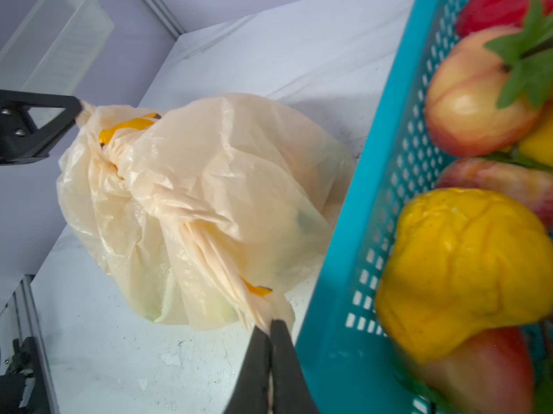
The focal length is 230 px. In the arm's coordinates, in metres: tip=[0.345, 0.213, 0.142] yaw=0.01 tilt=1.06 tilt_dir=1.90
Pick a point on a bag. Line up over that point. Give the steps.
Bag: at (201, 193)
Going straight down, the gripper lands at: (340, 335)
Error right in the picture ≈ -0.032 m
Error up in the picture ≈ 0.064 m
Picture right, in the arm's axes = (cos(yaw), sin(yaw)) = (cos(0.01), sin(0.01)) = (1.000, 0.010)
Picture up, in the arm's axes = (-sin(yaw), cos(yaw)) = (-0.010, 1.000)
Move = error right * picture right + error up * picture up = -0.032 * (1.000, 0.010) + 0.064 * (-0.010, 1.000) = (-0.033, 0.064) m
New position = tip + move = (0.345, 0.213) + (-0.033, 0.064) = (0.312, 0.277) m
Distance to move = sqrt((-0.033)^2 + 0.064^2) = 0.072 m
Lined up to begin with (within 0.02 m)? 0.072 >= 0.02, so no
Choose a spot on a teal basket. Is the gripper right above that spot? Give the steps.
Teal basket: at (344, 350)
Going straight down, the gripper lands at: (340, 335)
Error right in the picture ≈ 0.023 m
Error up in the picture ≈ -0.007 m
Picture right, in the arm's axes = (cos(yaw), sin(yaw)) = (cos(0.01), sin(0.01)) = (1.000, 0.010)
Picture up, in the arm's axes = (-sin(yaw), cos(yaw)) = (-0.010, 1.000)
Move = error right * picture right + error up * picture up = 0.023 * (1.000, 0.010) + (-0.007) * (-0.010, 1.000) = (0.023, -0.007) m
New position = tip + move = (0.345, 0.213) + (0.023, -0.007) = (0.368, 0.206) m
Distance to move = sqrt(0.023^2 + (-0.007)^2) = 0.024 m
Lined up (within 0.02 m)? 0.024 >= 0.02, so no
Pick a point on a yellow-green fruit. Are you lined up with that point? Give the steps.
Yellow-green fruit: at (473, 273)
Going straight down, the gripper lands at: (340, 335)
Error right in the picture ≈ 0.080 m
Error up in the picture ≈ 0.018 m
Picture right, in the arm's axes = (cos(yaw), sin(yaw)) = (cos(0.01), sin(0.01)) = (1.000, 0.010)
Picture up, in the arm's axes = (-sin(yaw), cos(yaw)) = (-0.010, 1.000)
Move = error right * picture right + error up * picture up = 0.080 * (1.000, 0.010) + 0.018 * (-0.010, 1.000) = (0.080, 0.019) m
New position = tip + move = (0.345, 0.213) + (0.080, 0.019) = (0.425, 0.232) m
Distance to move = sqrt(0.080^2 + 0.019^2) = 0.082 m
Lined up (within 0.02 m)? 0.082 >= 0.02, so no
